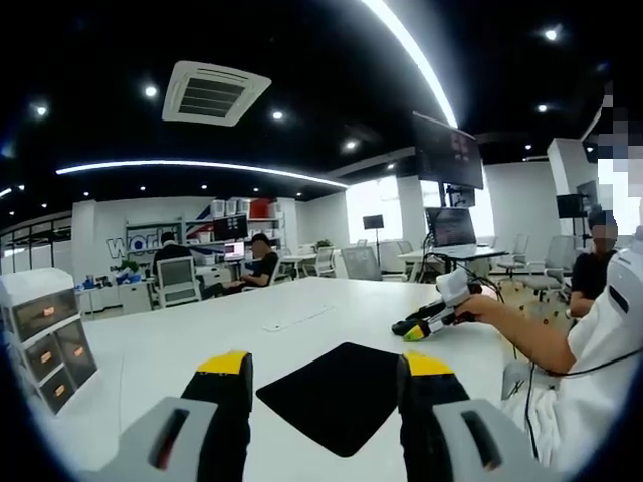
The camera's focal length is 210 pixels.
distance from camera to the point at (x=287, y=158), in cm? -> roughly 395.4 cm
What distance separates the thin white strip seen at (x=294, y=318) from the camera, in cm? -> roughly 67.2 cm
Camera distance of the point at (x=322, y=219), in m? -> roughly 6.376 m
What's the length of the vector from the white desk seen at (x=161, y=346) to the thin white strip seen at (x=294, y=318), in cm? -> roughly 44.2 cm
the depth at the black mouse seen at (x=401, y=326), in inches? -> roughly 18.5 in
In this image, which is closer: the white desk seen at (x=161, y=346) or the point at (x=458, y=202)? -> the white desk seen at (x=161, y=346)
